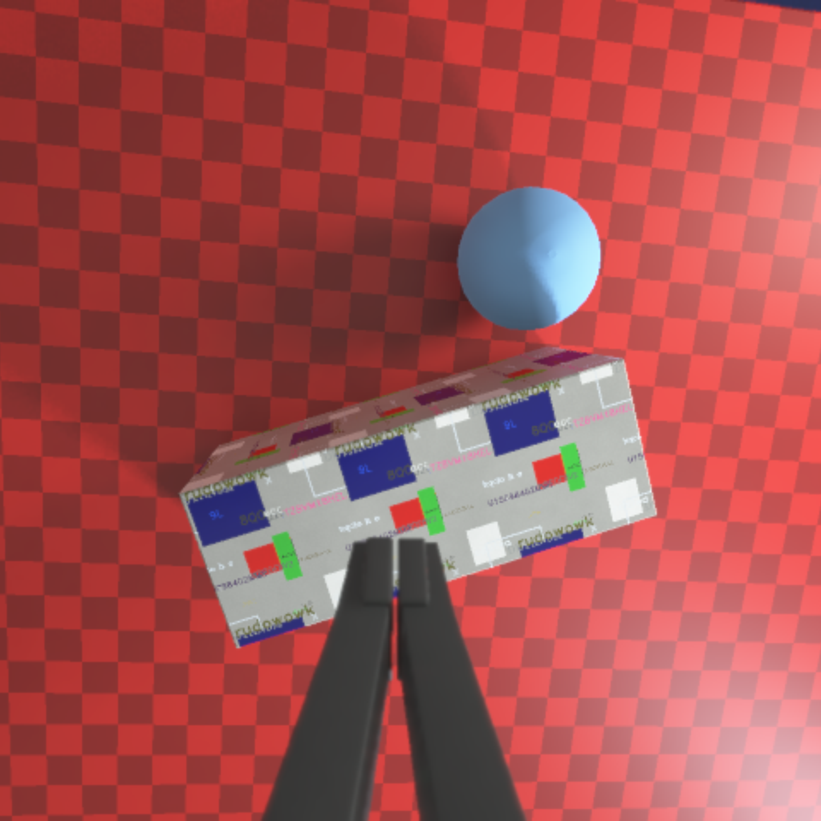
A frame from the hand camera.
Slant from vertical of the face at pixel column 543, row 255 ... 83 deg
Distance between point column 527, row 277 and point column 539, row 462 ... 80 mm
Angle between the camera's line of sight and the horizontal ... 78 deg
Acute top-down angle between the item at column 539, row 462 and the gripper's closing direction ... 16 deg
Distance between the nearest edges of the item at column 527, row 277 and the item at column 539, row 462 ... 15 mm
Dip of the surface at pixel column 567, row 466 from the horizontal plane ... 0 deg
